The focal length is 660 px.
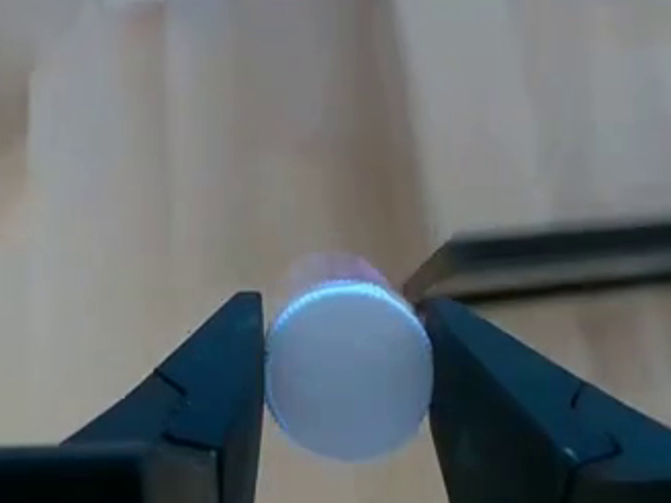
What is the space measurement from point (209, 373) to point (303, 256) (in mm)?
328

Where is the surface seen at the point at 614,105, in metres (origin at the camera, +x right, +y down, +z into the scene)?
(0.114, -0.060, 0.276)

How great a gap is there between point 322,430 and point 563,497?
0.151 feet

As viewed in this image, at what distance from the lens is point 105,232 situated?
1.324ft

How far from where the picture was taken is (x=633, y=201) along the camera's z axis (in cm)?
26.6

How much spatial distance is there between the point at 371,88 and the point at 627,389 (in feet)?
0.78

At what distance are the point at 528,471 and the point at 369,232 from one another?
0.34 m

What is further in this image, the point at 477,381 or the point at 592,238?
the point at 592,238

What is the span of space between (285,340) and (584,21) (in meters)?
0.24

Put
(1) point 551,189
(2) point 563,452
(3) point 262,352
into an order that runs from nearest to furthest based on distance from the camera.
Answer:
(2) point 563,452
(3) point 262,352
(1) point 551,189

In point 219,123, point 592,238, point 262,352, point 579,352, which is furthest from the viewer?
point 219,123

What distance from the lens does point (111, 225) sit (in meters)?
0.41

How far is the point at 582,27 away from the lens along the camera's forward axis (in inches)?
11.20

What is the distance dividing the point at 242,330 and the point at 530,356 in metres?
0.04

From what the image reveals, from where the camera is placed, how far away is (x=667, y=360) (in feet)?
1.30

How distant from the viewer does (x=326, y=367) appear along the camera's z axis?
0.10 meters

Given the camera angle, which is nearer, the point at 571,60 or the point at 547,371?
the point at 547,371

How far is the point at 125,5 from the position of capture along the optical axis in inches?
17.51

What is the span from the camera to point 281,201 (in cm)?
41.2

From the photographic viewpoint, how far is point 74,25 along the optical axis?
43.9 cm

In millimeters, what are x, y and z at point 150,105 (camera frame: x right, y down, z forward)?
(-123, -97, 426)

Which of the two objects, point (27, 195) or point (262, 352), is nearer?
point (262, 352)

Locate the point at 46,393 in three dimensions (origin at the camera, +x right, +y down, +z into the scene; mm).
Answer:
(-169, 83, 379)
